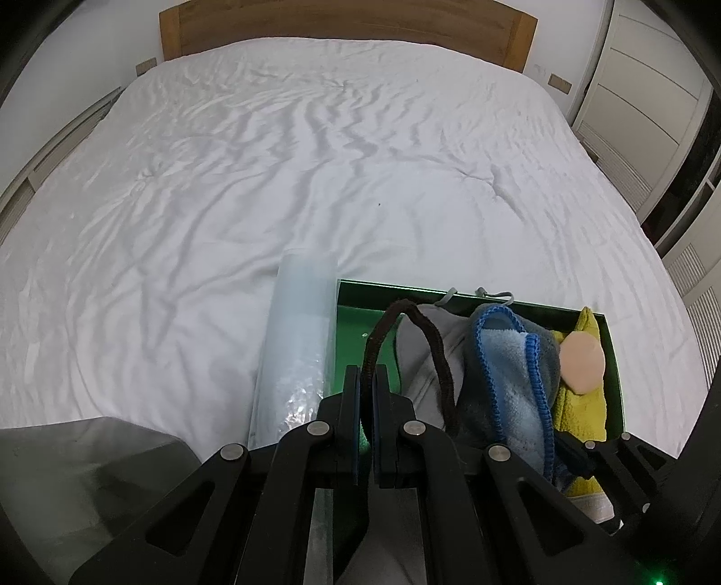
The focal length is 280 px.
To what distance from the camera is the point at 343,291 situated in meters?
0.203

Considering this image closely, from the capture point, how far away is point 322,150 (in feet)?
1.058

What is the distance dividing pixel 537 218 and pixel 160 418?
443 mm

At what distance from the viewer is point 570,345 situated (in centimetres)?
17.5

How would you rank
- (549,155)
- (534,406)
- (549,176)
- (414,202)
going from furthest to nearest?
1. (549,155)
2. (549,176)
3. (414,202)
4. (534,406)

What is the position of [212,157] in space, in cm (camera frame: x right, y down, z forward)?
(-20.3, -20.4, 30.8)

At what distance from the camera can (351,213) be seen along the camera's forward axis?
0.849 feet

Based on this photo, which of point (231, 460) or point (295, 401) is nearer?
point (231, 460)

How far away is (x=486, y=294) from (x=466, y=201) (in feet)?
0.433

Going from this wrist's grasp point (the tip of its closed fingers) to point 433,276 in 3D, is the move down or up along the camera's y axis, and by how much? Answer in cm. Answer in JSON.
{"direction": "up", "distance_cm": 5.8}

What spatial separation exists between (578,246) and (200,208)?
456 mm

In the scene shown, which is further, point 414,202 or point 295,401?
point 414,202

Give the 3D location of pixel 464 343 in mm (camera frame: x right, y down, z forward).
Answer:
(64, 24, 161)

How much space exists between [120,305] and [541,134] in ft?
2.787

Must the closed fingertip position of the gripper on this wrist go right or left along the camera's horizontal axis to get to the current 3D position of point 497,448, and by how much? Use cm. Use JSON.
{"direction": "right", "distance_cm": 3.9}

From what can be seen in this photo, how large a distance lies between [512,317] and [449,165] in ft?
0.908

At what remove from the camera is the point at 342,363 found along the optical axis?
7.56 inches

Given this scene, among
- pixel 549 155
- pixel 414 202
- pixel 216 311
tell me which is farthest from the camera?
pixel 549 155

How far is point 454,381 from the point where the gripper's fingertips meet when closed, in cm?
6.1

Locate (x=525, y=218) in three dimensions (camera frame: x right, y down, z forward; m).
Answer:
(0.205, -0.107, 0.287)

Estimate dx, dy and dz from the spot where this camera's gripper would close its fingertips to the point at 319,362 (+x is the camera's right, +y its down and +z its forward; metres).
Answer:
(-0.023, -0.001, 0.027)

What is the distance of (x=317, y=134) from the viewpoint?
35.2cm

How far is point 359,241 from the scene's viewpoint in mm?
241

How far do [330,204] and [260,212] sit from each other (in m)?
0.070

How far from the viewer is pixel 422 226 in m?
0.257

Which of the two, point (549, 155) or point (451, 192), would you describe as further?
point (549, 155)

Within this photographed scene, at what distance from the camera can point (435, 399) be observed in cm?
14.3
